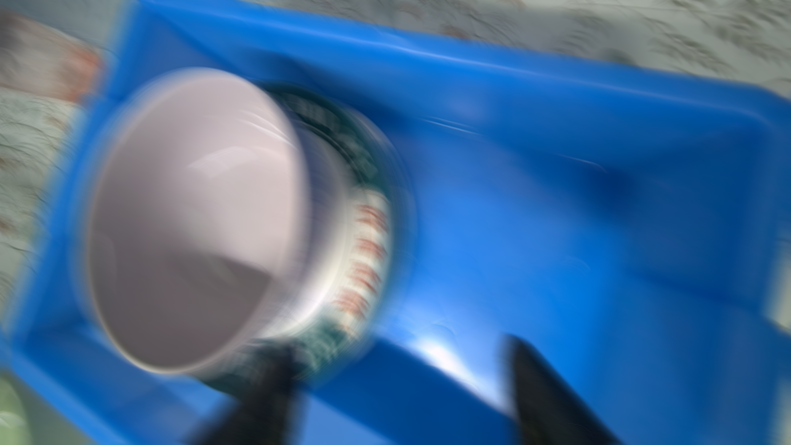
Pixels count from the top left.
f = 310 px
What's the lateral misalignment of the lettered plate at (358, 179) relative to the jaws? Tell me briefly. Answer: Best guess: 1.2 inches left.
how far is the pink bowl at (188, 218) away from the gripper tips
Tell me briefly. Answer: The fingertips are 7.8 inches from the pink bowl at (188, 218).
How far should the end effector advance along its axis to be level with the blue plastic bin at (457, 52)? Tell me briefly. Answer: The blue plastic bin at (457, 52): 3.7 inches.
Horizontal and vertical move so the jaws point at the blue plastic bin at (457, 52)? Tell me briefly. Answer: The offset is 1.0 inches right and 2.9 inches up.
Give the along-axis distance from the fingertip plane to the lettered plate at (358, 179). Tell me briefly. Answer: About 4.9 inches.
